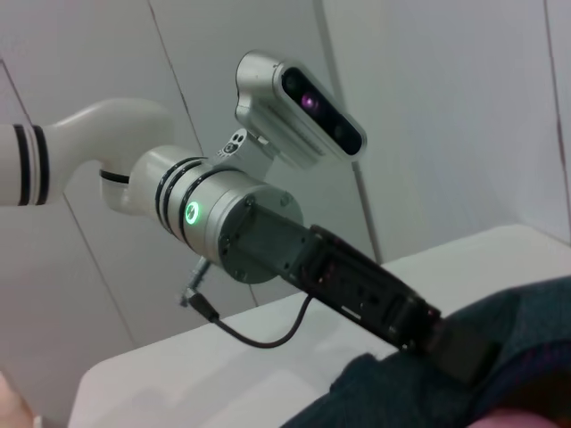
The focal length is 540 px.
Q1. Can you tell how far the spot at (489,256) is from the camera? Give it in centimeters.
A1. 64.3 cm

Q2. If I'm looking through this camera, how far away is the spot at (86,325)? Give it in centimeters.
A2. 143.0 cm

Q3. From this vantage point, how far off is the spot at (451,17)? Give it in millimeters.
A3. 616 mm

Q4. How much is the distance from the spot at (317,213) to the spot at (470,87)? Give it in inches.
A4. 28.3 in

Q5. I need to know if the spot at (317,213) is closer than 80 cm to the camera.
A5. No

